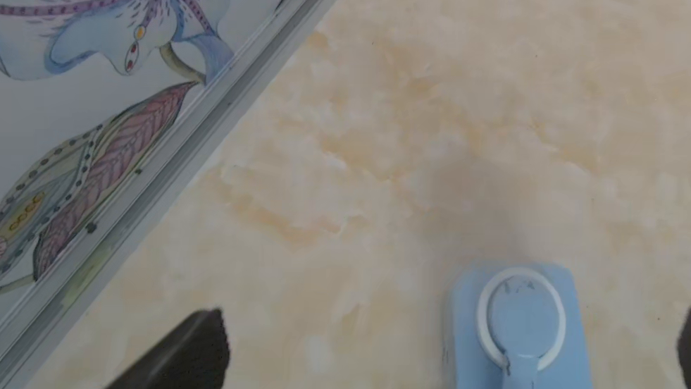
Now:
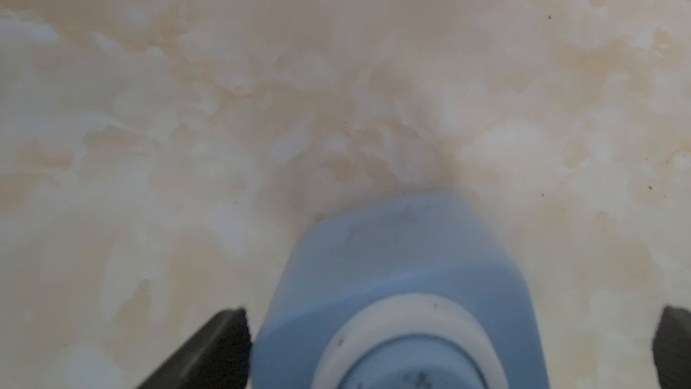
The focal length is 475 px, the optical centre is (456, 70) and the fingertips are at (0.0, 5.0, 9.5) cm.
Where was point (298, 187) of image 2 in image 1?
[444, 269]
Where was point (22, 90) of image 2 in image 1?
[326, 190]
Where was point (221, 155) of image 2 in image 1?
[408, 241]
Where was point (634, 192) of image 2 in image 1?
[647, 319]
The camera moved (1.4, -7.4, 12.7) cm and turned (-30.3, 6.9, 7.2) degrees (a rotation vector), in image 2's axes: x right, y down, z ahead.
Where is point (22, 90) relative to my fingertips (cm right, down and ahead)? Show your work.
In image 1: (326, 190)
Lens distortion: small
Corrected for the turn = (326, 190) rotated by (30.3, -6.9, -7.2) degrees = (262, -47)
Disparity in x = 262 − 22 = 240 px
Pixels from centre = 262 − 456 = -194 px
Depth = (focal length × move right − pixels from centre × move ahead) ÷ disparity = (475 × 1.4 − (-194) × 12.7) ÷ 240 = (665 − (-2463.8)) ÷ 240 = 3128.8 ÷ 240 = 13.0 cm
Right of the camera = (x − centre x) × depth ÷ focal length = (22 − 456) × 13.0 ÷ 475 = -11.9 cm
Down from the camera = (y − centre y) × depth ÷ focal length = (90 − 70) × 13.0 ÷ 475 = 0.5 cm
From the fingertips = (right, down, depth) − fingertips = (-11.9, 0.5, 13.0) − (0.0, 5.0, 9.5) = (-11.9, -4.5, 3.5) cm
Would closing now pinch that exact spot? no
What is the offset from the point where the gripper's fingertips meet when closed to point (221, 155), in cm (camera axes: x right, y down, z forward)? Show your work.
In image 1: (408, 241)
Lens distortion: small, but non-square pixels can throw off triangulation
Estimated depth ≈ 14.2 cm
Right of the camera = (x − centre x) × depth ÷ focal length = (221 − 456) × 14.2 ÷ 475 = -7.0 cm
Down from the camera = (y − centre y) × depth ÷ focal length = (155 − 70) × 14.2 ÷ 475 = 2.5 cm
From the fingertips = (right, down, depth) − fingertips = (-7.0, 2.5, 14.2) − (0.0, 5.0, 9.5) = (-7.0, -2.5, 4.7) cm
Would closing now pinch that exact spot? no
